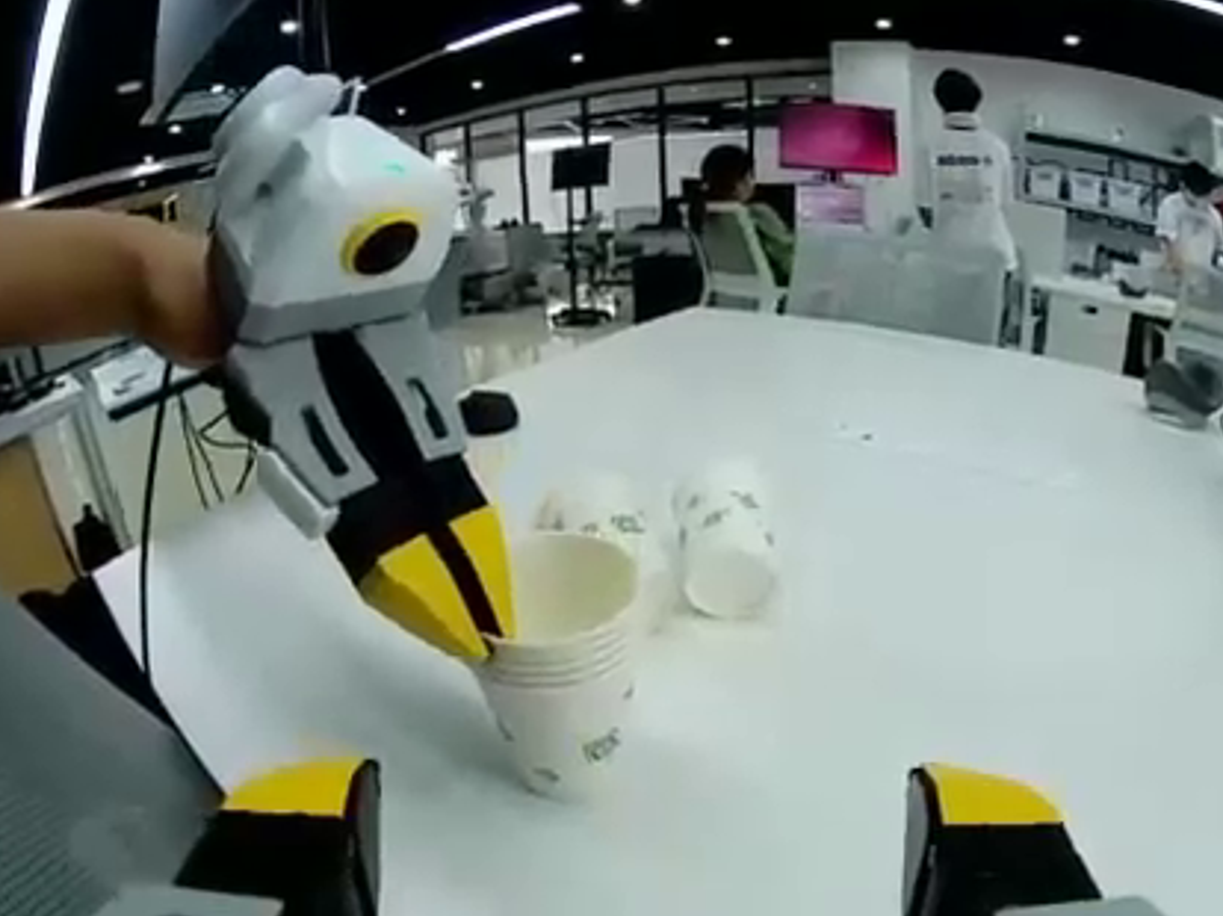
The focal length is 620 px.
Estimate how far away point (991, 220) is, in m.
1.96
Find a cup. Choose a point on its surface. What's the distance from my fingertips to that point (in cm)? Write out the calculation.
Where the fingertips would meet: pixel (689, 722), depth ≈ 12.8 cm
Cup: pixel (731, 554), depth ≈ 34.6 cm
Forward = object depth - fingertip depth = 34.6 - 12.8 = 21.8 cm
Right of the fingertips ≈ 4.1 cm
Down from the fingertips ≈ -0.7 cm
Total distance = √(forward² + right² + down²) = √(21.8² + 4.1² + (-0.7)²) = 22.2 cm
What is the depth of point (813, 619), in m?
0.36
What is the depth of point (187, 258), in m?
0.18
